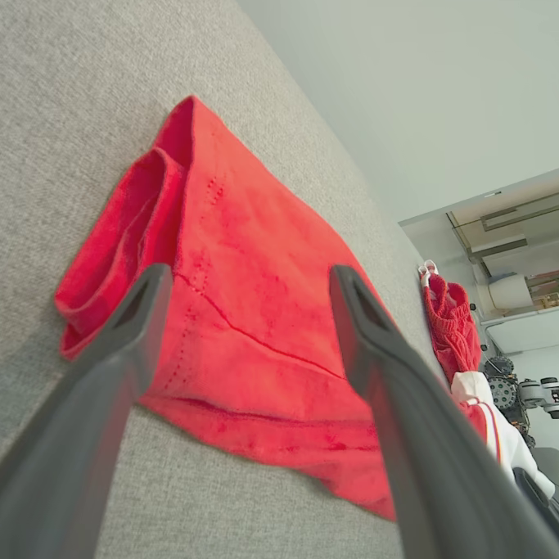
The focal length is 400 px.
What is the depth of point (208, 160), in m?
0.151
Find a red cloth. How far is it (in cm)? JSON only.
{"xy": [200, 214], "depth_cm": 14.0}
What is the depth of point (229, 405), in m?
0.145
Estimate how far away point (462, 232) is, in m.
3.502
